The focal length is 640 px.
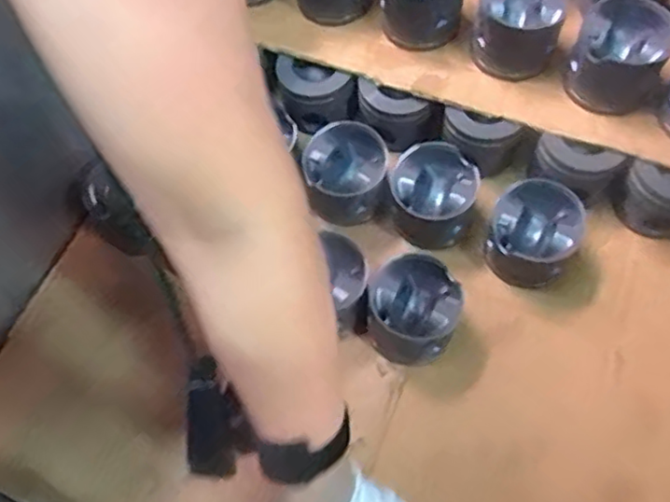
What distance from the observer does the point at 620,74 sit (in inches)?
24.88

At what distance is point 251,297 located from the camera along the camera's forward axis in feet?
0.945

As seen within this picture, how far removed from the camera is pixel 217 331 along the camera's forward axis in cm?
31.8

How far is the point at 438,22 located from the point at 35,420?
582mm

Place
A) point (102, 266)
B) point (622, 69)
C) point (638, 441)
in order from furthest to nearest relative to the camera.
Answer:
point (102, 266) > point (622, 69) > point (638, 441)

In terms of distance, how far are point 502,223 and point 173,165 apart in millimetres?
443

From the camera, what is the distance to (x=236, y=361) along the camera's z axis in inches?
12.90

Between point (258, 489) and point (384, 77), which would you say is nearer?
point (258, 489)

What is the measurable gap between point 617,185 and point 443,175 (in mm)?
176

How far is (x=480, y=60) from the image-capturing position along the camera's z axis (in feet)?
2.261

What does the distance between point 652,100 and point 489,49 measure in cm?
16.9

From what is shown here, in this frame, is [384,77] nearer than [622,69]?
No

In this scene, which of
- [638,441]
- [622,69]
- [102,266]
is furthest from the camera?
[102,266]

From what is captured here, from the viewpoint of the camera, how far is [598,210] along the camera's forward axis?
2.264 ft

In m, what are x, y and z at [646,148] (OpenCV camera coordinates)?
(0.311, -0.102, 0.641)

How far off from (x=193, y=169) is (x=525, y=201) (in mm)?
477

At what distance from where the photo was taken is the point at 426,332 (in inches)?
23.14

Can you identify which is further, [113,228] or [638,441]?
[113,228]

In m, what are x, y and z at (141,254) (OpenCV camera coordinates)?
(-0.210, 0.004, 0.695)

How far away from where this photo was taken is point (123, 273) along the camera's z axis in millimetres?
688

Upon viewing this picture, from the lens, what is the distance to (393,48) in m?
0.713

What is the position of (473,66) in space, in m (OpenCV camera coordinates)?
(0.149, -0.198, 0.690)

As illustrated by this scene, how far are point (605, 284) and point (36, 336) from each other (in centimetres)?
58.6
